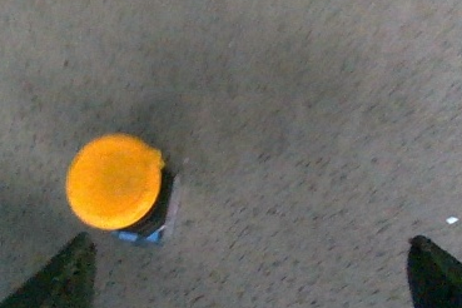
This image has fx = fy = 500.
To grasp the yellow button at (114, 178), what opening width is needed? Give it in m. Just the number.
0.037
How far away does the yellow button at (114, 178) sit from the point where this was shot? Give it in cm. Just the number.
18.7
